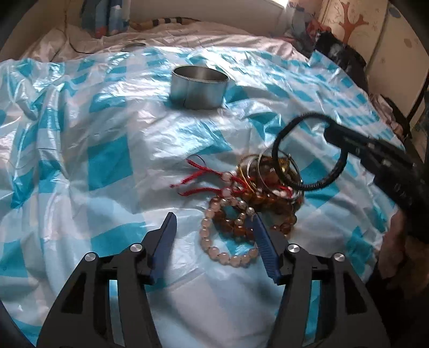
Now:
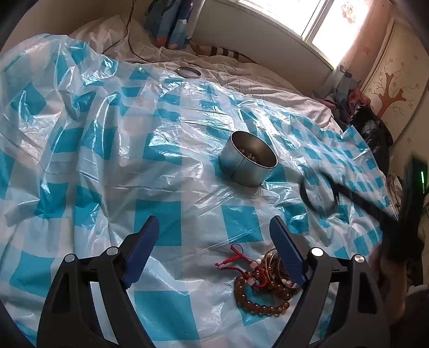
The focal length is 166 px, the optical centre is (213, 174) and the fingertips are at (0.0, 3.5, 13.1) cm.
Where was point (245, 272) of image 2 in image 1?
[220, 190]
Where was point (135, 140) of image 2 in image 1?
[82, 105]
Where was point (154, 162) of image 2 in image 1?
[99, 113]
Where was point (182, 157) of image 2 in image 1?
[126, 100]
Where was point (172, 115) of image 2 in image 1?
[118, 78]
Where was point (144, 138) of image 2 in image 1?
[90, 99]
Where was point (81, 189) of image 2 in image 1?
[41, 162]
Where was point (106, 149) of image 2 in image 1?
[61, 124]
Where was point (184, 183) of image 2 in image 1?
[130, 118]
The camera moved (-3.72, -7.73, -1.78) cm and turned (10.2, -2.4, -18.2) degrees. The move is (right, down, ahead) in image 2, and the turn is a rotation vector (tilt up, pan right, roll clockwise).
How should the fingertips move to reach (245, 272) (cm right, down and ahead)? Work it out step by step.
Same point in image 1: (220, 190)
Lens distortion: too large to triangulate
Depth by eye ≈ 17.2 cm
Right of the camera ≈ 4.0 cm
Down from the camera ≈ 12.0 cm
Offset = (right, down, depth) - fingertips = (4.0, 12.0, 17.2) - (0.0, 3.5, 13.1) = (4.0, 8.5, 4.1) cm
Is that point where the fingertips would close? no
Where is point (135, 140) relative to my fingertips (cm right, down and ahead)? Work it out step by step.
Same point in image 1: (82, 105)
Lens distortion: too large to triangulate
Depth by eye ≈ 22.3 cm
Right of the camera ≈ -11.6 cm
Down from the camera ≈ -5.1 cm
Offset = (right, down, depth) - fingertips = (-11.6, -5.1, 22.3) - (0.0, 3.5, 13.1) = (-11.6, -8.6, 9.2) cm
Is that point where the fingertips would close? no
